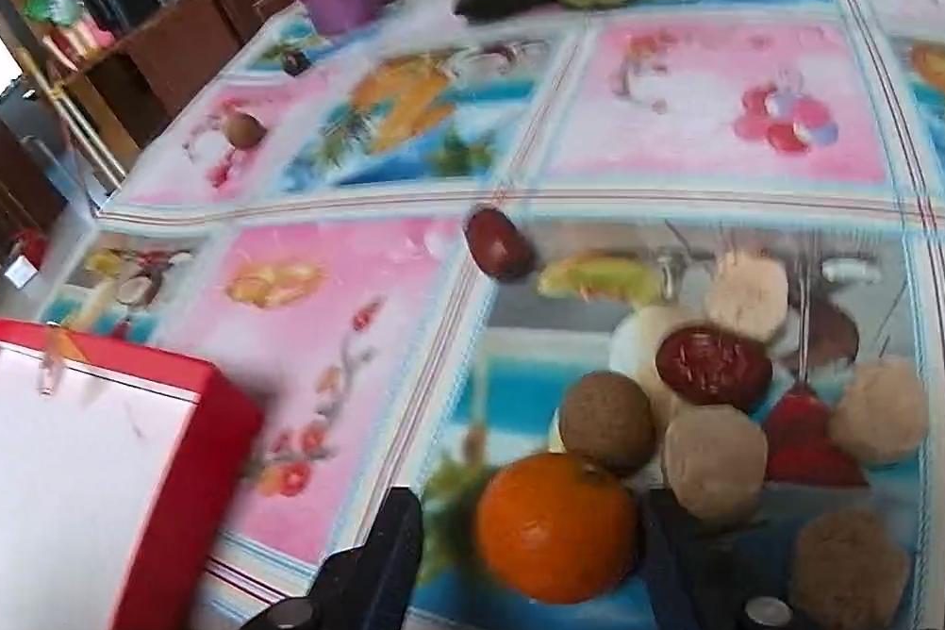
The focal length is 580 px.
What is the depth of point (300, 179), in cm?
25.4
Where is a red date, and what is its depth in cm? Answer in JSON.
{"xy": [712, 367], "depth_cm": 12.7}
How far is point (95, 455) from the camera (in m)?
0.180
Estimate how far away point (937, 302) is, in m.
0.132
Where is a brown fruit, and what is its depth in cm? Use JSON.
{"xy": [605, 423], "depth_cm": 12.4}
